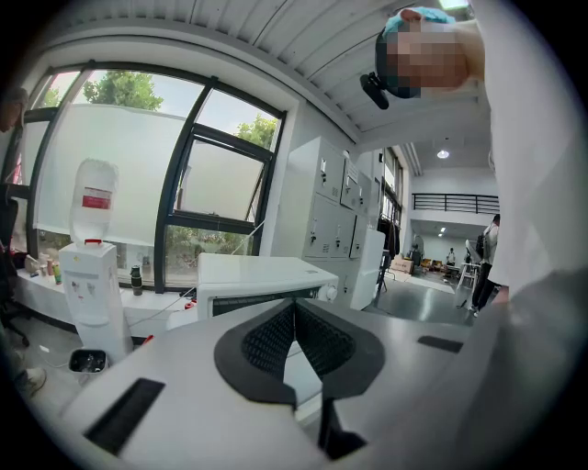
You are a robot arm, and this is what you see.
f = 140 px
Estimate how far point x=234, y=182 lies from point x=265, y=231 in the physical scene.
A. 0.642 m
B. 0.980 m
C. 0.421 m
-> A.
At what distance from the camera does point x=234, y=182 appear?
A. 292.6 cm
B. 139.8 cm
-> B.
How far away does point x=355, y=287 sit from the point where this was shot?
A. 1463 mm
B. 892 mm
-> A.
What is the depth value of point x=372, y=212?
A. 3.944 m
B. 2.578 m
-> B.
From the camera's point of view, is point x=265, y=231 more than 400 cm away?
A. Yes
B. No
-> B.
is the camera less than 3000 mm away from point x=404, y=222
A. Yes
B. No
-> B.
